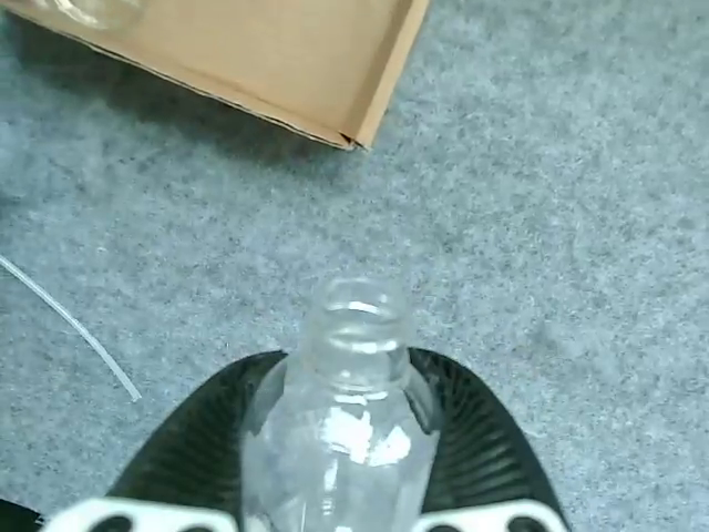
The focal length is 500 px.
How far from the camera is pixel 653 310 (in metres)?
0.244

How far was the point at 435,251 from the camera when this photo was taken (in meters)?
0.231

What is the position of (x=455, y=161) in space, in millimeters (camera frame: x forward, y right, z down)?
(220, 39, -47)

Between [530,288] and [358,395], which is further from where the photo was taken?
[530,288]

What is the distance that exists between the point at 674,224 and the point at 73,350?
0.939 ft

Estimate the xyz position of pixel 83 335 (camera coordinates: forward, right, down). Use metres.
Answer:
(0.233, -0.131, 0.032)

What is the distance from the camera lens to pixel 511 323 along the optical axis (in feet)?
0.794

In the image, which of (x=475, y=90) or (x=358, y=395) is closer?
(x=358, y=395)

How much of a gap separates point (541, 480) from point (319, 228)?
15.9 cm

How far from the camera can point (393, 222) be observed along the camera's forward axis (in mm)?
226

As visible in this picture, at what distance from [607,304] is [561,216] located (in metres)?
0.051

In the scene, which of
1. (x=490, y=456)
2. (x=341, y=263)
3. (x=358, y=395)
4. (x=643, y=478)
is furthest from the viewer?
(x=643, y=478)

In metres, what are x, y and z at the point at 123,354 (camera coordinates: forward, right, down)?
(0.236, -0.115, 0.041)

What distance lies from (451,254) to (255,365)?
13.8 centimetres

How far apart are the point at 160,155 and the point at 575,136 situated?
180mm

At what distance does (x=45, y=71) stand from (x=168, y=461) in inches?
7.47

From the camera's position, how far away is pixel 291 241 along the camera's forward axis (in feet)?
0.741

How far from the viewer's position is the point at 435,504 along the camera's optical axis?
80 millimetres

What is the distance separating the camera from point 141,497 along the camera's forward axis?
0.075 metres

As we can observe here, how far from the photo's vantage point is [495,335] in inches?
9.59

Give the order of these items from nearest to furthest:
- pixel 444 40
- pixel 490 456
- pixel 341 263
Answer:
pixel 490 456 → pixel 444 40 → pixel 341 263

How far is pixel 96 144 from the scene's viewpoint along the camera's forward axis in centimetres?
21.0
